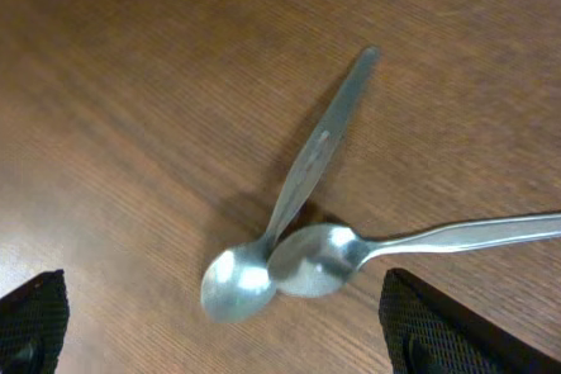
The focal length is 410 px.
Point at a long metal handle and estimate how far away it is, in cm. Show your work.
Position in the image: (310, 162)
Edge pixels: (266, 240), (376, 48)
Size in pixels = sqrt((376 - 266)**2 + (240 - 48)**2) = 221 px
True size ~ 9.3 cm
Depth = focal length * true size / size in pixels = 410 * 9.3 / 221 = 17.3 cm
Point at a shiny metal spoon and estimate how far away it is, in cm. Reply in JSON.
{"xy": [319, 257], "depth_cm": 16.5}
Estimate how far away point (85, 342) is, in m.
0.193
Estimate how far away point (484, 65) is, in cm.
16.2
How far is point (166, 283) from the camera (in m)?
0.186
